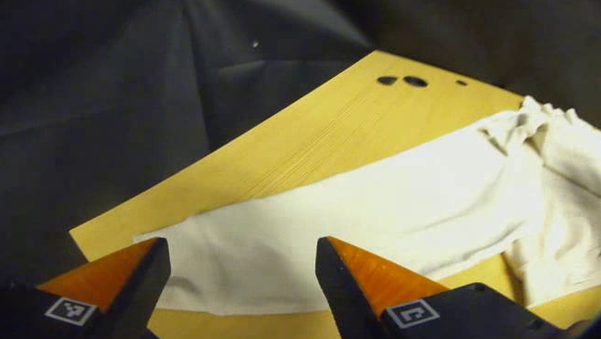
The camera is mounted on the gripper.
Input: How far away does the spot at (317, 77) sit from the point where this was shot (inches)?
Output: 29.4 in
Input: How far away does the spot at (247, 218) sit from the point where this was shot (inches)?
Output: 10.5 in
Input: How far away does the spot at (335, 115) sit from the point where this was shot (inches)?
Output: 17.2 in
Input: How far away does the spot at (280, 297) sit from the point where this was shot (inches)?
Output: 8.2 in
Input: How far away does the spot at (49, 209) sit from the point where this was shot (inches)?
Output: 20.8 in
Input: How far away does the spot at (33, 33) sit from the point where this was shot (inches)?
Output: 12.6 in
